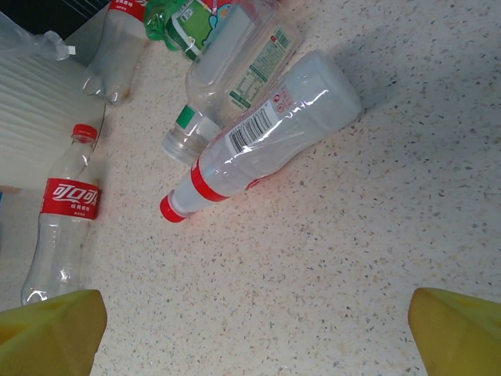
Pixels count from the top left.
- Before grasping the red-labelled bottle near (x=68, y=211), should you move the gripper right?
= No.
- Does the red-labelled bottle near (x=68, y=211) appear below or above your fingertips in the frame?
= Above.
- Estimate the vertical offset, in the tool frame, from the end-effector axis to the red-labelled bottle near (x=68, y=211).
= 11.8 centimetres down.
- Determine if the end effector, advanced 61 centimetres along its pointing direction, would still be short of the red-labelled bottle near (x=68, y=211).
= No.
